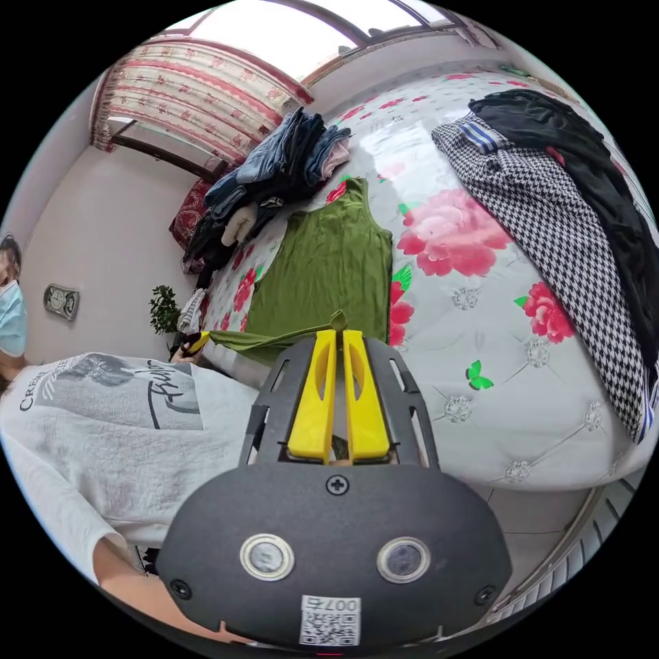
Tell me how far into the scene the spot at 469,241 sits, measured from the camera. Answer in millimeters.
195
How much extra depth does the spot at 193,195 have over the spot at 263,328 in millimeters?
632
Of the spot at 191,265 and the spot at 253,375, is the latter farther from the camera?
nope
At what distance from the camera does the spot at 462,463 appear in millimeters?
143
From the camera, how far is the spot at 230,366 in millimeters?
556
